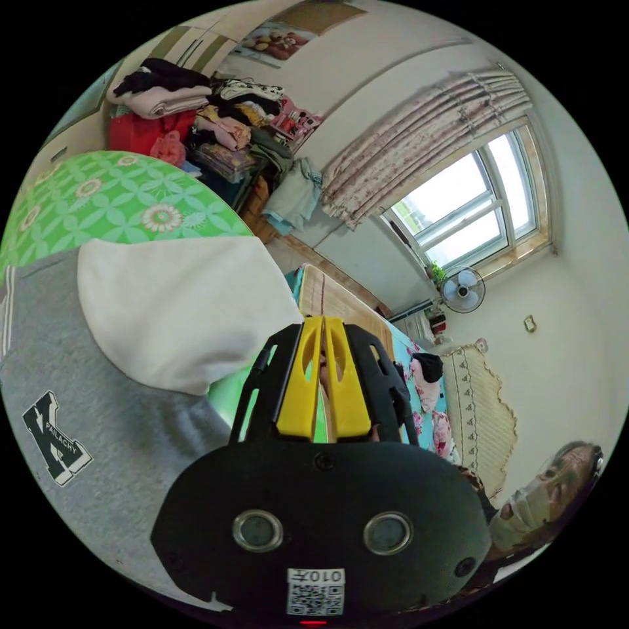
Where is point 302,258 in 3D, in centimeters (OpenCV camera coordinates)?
(-16.9, -74.8, 213.7)

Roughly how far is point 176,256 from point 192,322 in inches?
4.84

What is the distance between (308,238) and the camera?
2.000m

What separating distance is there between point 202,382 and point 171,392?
1.64 inches

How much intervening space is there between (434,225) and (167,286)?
2931mm

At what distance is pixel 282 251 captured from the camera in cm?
194.5

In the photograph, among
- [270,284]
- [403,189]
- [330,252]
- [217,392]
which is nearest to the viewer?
[217,392]

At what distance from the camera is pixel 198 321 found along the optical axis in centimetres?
22.8

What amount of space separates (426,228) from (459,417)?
8.666 feet

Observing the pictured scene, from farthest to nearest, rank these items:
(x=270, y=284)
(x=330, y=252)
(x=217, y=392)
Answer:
(x=330, y=252) → (x=270, y=284) → (x=217, y=392)

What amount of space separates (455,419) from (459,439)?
28.4 cm

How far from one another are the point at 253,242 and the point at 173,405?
1.144 ft

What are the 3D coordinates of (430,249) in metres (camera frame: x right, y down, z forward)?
(1.662, -1.035, 2.252)

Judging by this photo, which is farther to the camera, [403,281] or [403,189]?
[403,281]

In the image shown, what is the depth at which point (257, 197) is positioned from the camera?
1.207 meters

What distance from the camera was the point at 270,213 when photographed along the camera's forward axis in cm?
120.2

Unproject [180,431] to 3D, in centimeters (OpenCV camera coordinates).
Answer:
(-15.7, 12.8, 15.5)

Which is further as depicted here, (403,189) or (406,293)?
(406,293)

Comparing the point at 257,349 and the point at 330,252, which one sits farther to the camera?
the point at 330,252

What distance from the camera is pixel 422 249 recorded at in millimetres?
2229

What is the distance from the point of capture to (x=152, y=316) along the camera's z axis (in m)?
0.185

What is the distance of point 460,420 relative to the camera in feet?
5.868

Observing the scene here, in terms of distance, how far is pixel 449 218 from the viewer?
1902 mm
